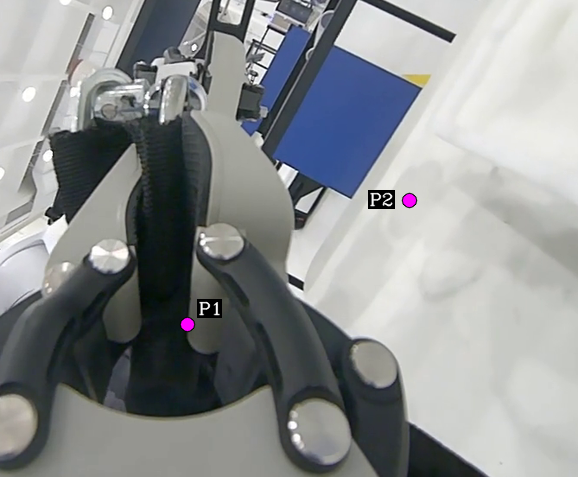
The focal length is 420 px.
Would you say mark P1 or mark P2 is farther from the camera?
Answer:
Mark P2
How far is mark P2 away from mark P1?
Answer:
42.3 centimeters
